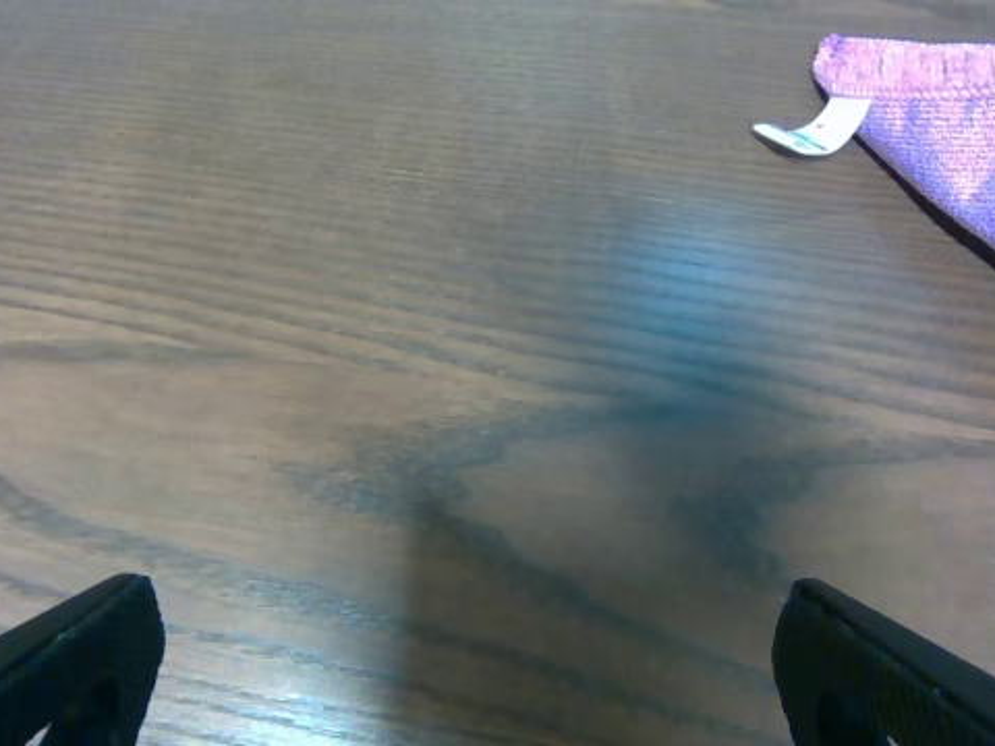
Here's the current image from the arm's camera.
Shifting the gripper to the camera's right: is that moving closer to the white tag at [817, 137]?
yes

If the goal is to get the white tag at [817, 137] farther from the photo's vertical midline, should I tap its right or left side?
left

